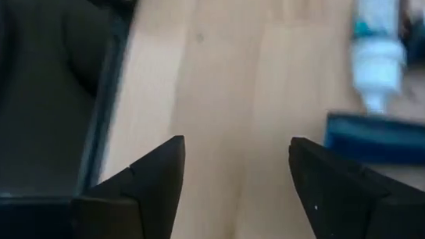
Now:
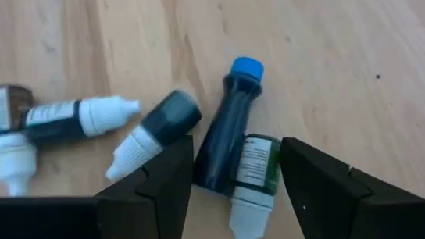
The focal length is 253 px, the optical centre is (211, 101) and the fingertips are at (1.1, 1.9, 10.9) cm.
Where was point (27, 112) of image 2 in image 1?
[422, 19]
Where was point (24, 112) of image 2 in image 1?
[412, 19]
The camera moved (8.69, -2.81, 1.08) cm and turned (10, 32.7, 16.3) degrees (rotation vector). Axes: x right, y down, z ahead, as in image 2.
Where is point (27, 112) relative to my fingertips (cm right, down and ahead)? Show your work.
Same point in image 1: (422, 19)
Lens distortion: small
Corrected for the turn = (422, 19) rotated by (-10, -32.7, -16.3) degrees = (223, 54)
Shift in x = 223 - 27 = 196 px
Pixels from centre = 223 - 211 = 12 px
Depth = (focal length · move right - pixels from centre · move ahead) / shift = (253 · 8.69 - 12 · 1.08) / 196 = (2198.57 - 12.96) / 196 = 2185.61 / 196 = 11.2 cm
Right of the camera = (x - centre x) · depth / focal length = (27 - 211) · 11.2 / 253 = -8.1 cm
Down from the camera = (y - centre y) · depth / focal length = (112 - 101) · 11.2 / 253 = 0.5 cm
Offset = (right, down, depth) - fingertips = (-8.1, 0.5, 11.2) - (1.1, 1.9, 10.9) = (-9.2, -1.4, 0.3) cm
Would closing now pinch that exact spot? no
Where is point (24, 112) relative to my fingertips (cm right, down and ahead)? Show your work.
Same point in image 1: (412, 19)
Lens distortion: small
Corrected for the turn = (412, 19) rotated by (-10, -32.7, -16.3) degrees = (217, 55)
Shift in x = 217 - 24 = 193 px
Pixels from centre = 217 - 211 = 6 px
Depth = (focal length · move right - pixels from centre · move ahead) / shift = (253 · 8.69 - 6 · 1.08) / 193 = (2198.57 - 6.48) / 193 = 2192.09 / 193 = 11.4 cm
Right of the camera = (x - centre x) · depth / focal length = (24 - 211) · 11.4 / 253 = -8.4 cm
Down from the camera = (y - centre y) · depth / focal length = (112 - 101) · 11.4 / 253 = 0.5 cm
Offset = (right, down, depth) - fingertips = (-8.4, 0.5, 11.4) - (1.1, 1.9, 10.9) = (-9.5, -1.4, 0.5) cm
Would closing now pinch that exact spot? no
